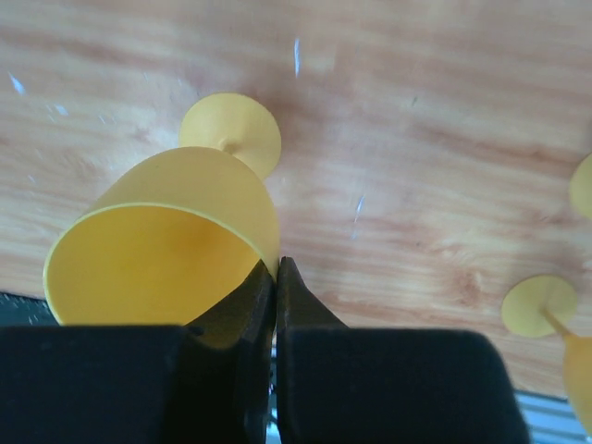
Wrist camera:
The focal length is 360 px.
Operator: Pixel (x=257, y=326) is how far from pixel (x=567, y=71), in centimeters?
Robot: ~35.5 cm
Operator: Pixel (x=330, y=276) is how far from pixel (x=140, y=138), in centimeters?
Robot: ~22.9 cm
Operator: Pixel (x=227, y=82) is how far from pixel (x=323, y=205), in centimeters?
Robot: ~14.1 cm
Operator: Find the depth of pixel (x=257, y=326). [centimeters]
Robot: It's about 8.2 cm away.
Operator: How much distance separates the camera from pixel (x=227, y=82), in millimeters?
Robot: 313 mm, roughly.
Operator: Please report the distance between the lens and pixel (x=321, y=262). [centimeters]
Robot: 36.8 cm or so.
